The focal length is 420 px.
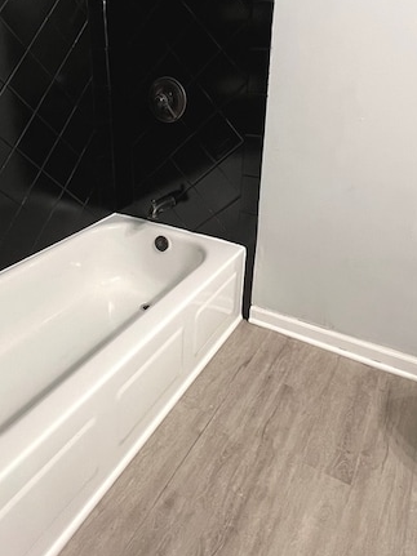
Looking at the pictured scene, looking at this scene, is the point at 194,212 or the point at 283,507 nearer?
the point at 283,507

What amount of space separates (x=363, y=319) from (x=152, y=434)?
987mm

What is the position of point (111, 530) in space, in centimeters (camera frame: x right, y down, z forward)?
(-29, 71, 135)

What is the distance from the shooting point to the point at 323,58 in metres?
1.52

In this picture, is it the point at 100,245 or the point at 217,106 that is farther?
the point at 100,245

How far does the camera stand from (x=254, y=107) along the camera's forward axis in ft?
5.58

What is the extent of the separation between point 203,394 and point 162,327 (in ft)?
1.39

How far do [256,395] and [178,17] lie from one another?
1600 mm

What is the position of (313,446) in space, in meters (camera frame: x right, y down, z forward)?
(0.34, 0.55, 1.64)

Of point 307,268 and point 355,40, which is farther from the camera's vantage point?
point 307,268

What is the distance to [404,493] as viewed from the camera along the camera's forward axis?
1534 mm

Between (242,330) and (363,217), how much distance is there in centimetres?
78

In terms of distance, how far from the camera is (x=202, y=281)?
174 cm

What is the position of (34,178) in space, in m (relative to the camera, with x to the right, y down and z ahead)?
(-0.79, -0.45, 1.77)

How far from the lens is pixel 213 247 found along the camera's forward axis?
2.00 m

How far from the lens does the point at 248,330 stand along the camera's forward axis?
2142mm

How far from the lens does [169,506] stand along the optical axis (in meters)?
1.42

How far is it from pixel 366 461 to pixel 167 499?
2.21 ft

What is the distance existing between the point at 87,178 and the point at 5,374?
0.98 m

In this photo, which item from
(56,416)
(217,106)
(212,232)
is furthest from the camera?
(212,232)

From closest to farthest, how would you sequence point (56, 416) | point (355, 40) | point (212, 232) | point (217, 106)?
1. point (56, 416)
2. point (355, 40)
3. point (217, 106)
4. point (212, 232)

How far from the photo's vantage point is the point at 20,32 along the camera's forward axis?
4.82 feet

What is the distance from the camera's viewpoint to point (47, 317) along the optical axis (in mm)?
1951
